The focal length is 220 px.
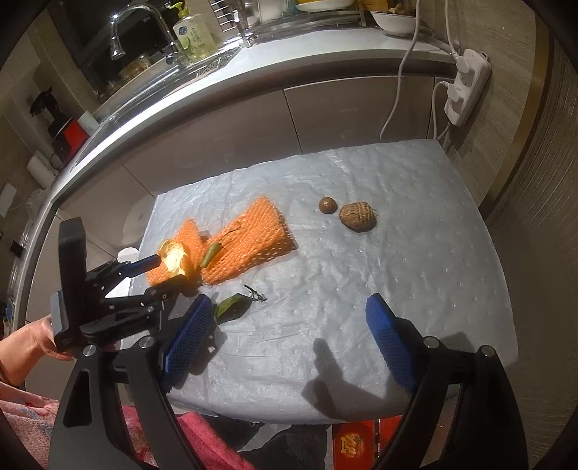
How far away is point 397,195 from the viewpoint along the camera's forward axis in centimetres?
28.2

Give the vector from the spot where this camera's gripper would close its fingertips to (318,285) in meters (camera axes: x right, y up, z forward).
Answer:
(0.033, -0.019, 0.122)

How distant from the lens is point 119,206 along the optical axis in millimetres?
586

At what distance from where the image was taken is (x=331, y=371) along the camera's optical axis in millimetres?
199

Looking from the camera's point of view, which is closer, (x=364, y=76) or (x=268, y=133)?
(x=364, y=76)

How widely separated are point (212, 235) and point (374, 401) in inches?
12.26

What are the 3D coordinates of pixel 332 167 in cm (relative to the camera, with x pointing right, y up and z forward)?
(6.9, 11.0, 33.6)

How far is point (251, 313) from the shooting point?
0.832ft

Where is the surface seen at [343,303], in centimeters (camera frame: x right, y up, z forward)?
(6.0, -7.3, 23.3)

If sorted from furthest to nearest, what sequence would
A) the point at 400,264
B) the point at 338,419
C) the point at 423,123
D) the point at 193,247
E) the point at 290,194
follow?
the point at 423,123
the point at 290,194
the point at 193,247
the point at 400,264
the point at 338,419

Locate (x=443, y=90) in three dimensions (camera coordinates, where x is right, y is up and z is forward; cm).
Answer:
(29.9, 28.4, 27.6)

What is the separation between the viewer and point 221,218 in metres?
0.342

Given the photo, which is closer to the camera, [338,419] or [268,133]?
[338,419]

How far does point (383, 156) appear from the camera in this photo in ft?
1.060

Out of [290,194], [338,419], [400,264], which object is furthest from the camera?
[290,194]

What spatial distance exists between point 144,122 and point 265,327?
1.492 feet

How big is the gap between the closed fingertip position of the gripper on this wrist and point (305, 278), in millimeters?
132

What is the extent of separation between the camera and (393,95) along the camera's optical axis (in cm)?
32.4

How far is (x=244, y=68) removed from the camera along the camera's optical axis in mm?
313

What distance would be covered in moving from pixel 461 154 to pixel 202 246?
0.525 meters

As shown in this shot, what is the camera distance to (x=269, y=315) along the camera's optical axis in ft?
0.810

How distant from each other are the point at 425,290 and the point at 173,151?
0.542 m

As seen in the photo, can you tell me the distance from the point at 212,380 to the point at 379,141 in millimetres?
522

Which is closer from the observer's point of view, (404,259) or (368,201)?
(404,259)

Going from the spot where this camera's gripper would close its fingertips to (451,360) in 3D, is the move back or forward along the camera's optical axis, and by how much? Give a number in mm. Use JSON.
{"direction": "back", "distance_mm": 72}

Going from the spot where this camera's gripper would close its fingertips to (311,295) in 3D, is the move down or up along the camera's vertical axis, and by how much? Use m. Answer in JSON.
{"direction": "down", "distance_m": 0.030}
